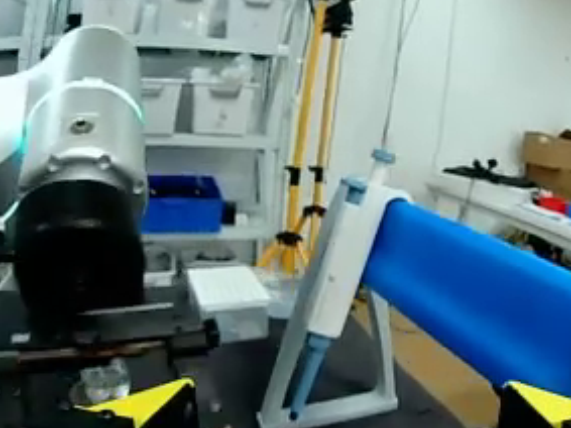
The pipette near [333, 281] lies at roughly 0.3m from the camera.
The blue stand near [495, 299] lies at roughly 0.2m from the camera.
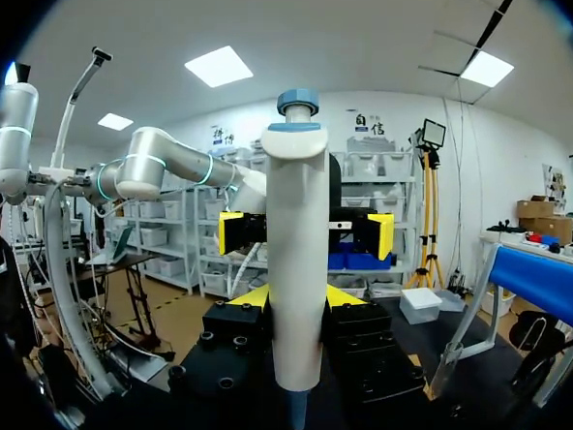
The spot at pixel [189, 72] lies at roughly 1.7m from the camera.
The spot at pixel [180, 287] lies at roughly 2.5m from the camera.
